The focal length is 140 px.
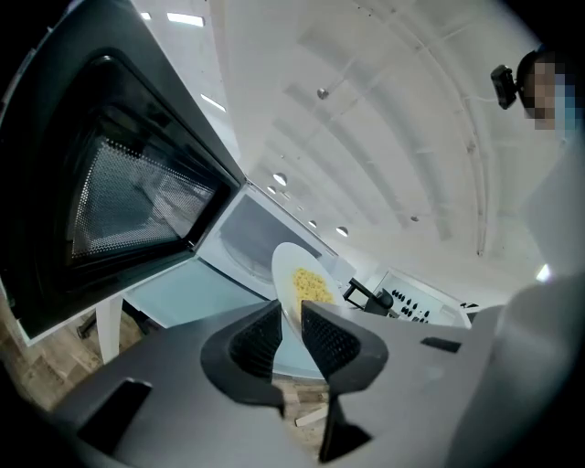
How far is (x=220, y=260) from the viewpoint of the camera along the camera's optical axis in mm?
354

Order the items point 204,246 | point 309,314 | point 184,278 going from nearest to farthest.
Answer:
point 309,314 → point 184,278 → point 204,246

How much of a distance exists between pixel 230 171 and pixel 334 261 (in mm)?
361

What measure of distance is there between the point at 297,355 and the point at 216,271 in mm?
306

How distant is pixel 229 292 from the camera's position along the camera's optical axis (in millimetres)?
325

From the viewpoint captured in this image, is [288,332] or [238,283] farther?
[238,283]

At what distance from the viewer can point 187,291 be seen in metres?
0.227

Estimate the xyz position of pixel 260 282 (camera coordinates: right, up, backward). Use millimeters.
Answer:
(-91, -148, -393)

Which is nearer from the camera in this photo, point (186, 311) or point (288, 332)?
point (186, 311)

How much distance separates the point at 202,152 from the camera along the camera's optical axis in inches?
4.92

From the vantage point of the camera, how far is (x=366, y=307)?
1.318 m

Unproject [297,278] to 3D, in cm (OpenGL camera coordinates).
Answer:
(0.7, -5.2, -15.4)

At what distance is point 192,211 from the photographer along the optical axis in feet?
0.752

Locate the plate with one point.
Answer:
[286, 265]

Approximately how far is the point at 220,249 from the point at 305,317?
363mm

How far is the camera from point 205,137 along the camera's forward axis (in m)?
0.110

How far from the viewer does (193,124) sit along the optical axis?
0.282 ft

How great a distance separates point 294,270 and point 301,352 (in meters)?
0.284
